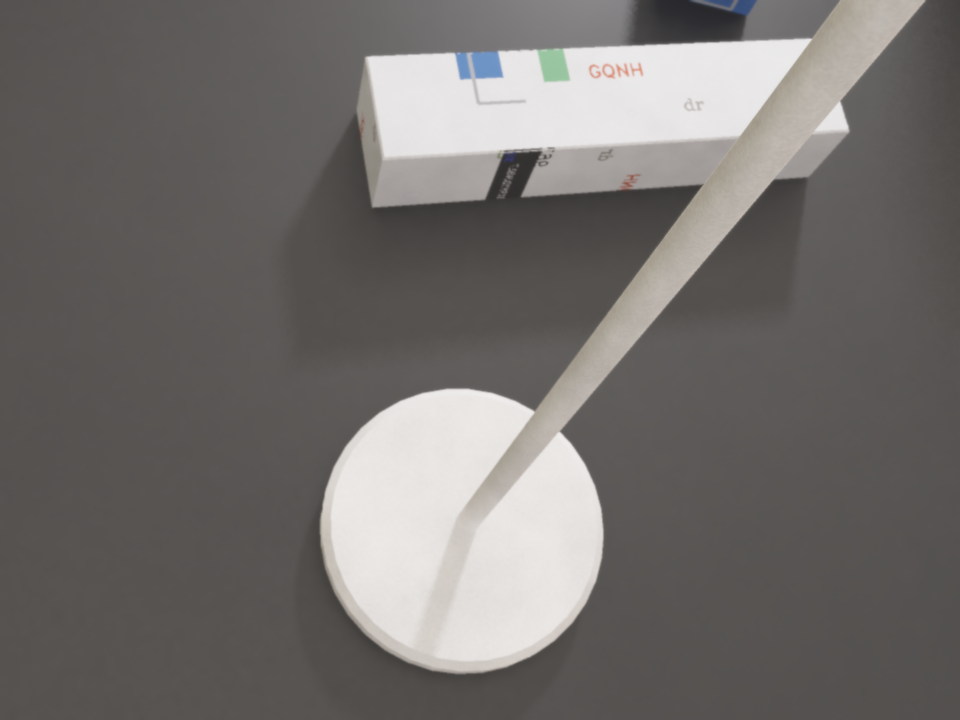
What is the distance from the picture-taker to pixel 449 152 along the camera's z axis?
1.446 feet

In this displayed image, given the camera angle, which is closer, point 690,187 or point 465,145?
point 465,145

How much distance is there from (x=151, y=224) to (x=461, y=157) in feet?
0.397

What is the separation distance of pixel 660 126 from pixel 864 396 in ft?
0.453

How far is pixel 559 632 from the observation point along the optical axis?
1.356ft

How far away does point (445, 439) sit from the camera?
0.428 m

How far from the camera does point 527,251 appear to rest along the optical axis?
0.477 metres

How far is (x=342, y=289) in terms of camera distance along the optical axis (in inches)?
17.95

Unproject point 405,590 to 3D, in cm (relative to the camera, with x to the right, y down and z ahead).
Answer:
(-2.6, 7.9, 40.6)

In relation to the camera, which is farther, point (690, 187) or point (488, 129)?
point (690, 187)

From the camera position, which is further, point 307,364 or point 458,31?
point 458,31

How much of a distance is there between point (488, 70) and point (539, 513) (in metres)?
0.171

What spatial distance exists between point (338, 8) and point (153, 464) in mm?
210

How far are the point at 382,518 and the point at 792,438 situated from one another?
169mm

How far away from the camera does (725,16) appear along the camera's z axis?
53.7cm

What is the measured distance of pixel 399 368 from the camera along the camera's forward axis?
44.9 centimetres

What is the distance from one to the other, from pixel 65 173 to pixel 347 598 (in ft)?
0.643

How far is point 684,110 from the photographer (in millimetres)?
467

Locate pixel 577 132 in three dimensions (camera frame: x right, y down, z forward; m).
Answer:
(0.037, -0.087, 0.454)

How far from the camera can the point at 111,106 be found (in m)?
0.465

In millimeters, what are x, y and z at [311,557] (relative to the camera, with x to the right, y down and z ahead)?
(-60, 70, 418)
